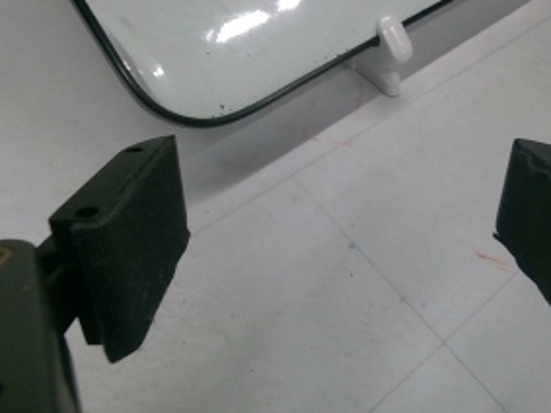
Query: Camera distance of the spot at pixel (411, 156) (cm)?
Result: 19.3 centimetres.
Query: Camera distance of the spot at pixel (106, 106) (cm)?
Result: 21.5 centimetres.
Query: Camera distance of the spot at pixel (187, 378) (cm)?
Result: 14.8 centimetres.
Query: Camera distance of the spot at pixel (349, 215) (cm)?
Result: 17.8 centimetres.
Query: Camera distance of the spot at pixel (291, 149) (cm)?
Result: 19.7 centimetres.
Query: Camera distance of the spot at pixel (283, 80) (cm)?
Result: 17.5 centimetres.
